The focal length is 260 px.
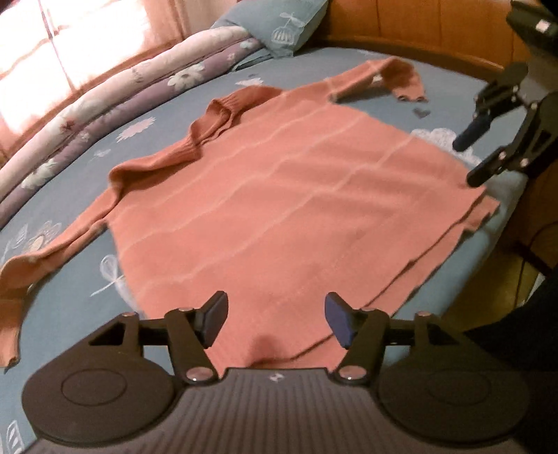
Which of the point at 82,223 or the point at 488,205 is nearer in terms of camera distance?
the point at 488,205

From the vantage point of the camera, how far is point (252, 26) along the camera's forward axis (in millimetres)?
873

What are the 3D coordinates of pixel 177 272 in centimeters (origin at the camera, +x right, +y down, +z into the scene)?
(-10.6, 4.1, 27.0)

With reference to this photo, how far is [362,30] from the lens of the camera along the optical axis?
0.751 meters

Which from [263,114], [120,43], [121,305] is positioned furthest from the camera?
[120,43]

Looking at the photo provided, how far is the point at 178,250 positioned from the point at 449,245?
295 millimetres

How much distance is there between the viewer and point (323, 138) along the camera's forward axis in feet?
1.248

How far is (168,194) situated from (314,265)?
261 millimetres

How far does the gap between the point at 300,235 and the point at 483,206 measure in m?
0.226

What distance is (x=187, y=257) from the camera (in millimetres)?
282

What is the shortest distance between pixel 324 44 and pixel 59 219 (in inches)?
47.12

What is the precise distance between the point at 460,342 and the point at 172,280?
0.862 feet

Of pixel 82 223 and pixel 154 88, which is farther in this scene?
pixel 154 88

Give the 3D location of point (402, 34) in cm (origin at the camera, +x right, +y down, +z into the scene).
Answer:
(45.2, -70.9, 63.4)

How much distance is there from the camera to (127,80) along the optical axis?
746mm

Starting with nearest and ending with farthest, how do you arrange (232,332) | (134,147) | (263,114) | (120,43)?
1. (232,332)
2. (263,114)
3. (134,147)
4. (120,43)

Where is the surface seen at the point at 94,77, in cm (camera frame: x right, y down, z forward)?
(-154.8, -135.2, 152.4)

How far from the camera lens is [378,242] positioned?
240mm

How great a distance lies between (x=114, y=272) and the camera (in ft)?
0.988

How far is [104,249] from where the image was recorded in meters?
0.338

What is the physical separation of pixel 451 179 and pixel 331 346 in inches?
9.84

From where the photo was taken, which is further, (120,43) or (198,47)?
(120,43)

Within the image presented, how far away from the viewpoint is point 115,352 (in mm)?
60
